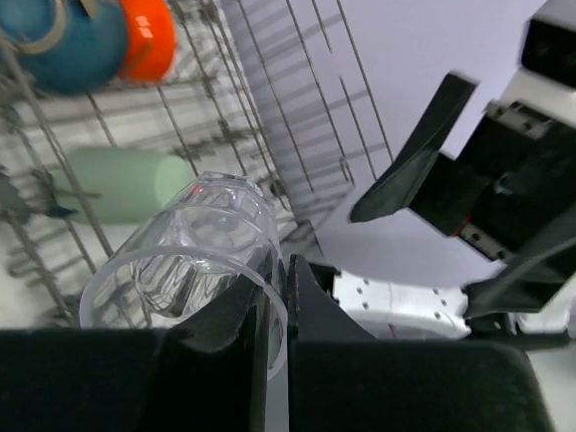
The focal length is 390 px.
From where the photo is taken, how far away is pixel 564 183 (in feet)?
0.73

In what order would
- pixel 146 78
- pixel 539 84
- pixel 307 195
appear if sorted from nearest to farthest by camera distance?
1. pixel 539 84
2. pixel 146 78
3. pixel 307 195

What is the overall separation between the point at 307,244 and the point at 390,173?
1.983 feet

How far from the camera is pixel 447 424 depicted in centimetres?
2.9

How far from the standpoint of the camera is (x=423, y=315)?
1.737 feet

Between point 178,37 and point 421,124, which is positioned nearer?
point 421,124

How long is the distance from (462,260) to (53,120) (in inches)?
28.28

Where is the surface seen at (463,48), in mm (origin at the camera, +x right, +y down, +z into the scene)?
(294, -281, 638)

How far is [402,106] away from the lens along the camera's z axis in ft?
2.27

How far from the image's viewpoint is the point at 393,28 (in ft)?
2.19

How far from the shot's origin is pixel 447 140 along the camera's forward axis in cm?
68.4

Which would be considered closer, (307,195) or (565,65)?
(565,65)

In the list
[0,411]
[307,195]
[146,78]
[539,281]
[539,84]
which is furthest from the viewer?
[307,195]

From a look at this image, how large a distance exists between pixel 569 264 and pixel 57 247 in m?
0.43

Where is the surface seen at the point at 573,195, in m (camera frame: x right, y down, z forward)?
(0.164, -0.012, 0.218)

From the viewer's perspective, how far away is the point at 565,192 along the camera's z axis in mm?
221

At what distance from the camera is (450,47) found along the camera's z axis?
64.5 centimetres

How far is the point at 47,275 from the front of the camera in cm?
32.7

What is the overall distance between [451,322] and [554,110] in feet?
1.20

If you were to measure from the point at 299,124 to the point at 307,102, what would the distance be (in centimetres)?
4.4

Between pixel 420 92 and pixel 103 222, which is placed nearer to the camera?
pixel 103 222

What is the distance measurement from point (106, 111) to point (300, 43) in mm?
374

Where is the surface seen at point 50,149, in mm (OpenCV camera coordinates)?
(-242, -68, 400)
